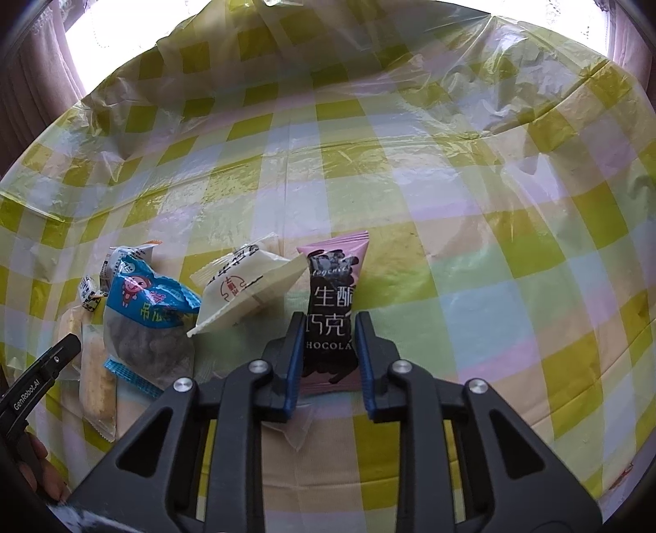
What is the depth value of the pink-and-brown chocolate packet seen at 334,303? [centimetres] Roughly is fine. Just the number.
Answer:
11
closest to cam between pixel 385,223 and pixel 387,345?
Answer:
pixel 387,345
Calculate the distance from the pink-and-brown chocolate packet seen at 334,303 to the blue-edged bag seen at 149,324. [centimetres] Roughly is fine. Just the number.
Answer:
9
